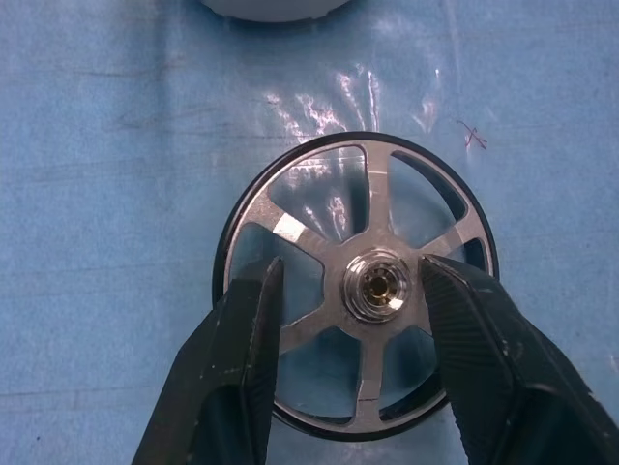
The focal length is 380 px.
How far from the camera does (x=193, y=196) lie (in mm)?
127

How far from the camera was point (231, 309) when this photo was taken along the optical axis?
0.076 metres

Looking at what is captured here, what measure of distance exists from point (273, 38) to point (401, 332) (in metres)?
0.108

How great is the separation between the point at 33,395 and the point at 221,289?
7.4cm

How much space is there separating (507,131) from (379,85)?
1.81 inches

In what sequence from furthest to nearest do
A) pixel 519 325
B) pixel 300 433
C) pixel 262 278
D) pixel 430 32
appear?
pixel 430 32, pixel 300 433, pixel 262 278, pixel 519 325

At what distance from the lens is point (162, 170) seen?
129 mm

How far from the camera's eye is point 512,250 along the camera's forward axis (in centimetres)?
12.3

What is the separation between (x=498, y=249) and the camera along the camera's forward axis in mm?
123

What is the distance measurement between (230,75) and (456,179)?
0.084 meters

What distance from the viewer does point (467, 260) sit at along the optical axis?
12.0 centimetres

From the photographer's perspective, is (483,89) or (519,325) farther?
(483,89)

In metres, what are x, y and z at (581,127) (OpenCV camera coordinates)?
(0.092, -0.037, 0.129)

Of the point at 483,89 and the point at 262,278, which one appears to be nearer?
the point at 262,278

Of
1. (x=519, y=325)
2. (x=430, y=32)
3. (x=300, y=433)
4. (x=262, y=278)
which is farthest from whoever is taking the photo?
(x=430, y=32)

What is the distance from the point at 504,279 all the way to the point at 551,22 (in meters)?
0.093

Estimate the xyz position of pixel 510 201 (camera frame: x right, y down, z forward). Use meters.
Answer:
(0.065, -0.011, 0.125)

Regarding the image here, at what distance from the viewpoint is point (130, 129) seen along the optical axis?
13.1 centimetres

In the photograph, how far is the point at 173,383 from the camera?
63 millimetres

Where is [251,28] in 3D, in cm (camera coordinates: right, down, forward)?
(-2.2, -7.4, 13.6)

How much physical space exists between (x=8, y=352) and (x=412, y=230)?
5.42 inches

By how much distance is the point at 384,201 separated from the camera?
0.377 ft
